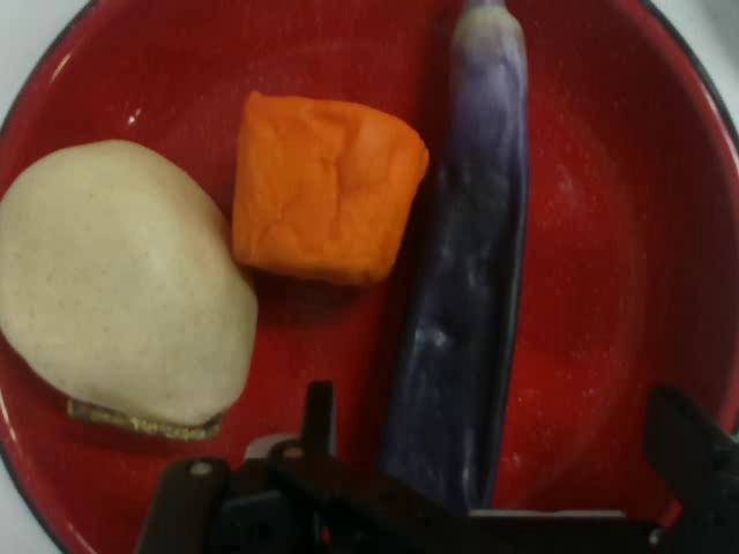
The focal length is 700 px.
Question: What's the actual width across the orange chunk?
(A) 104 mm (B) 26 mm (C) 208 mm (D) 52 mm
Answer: D

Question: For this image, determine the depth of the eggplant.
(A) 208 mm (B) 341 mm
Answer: A

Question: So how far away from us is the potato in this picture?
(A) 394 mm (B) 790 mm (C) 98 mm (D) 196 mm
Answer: D

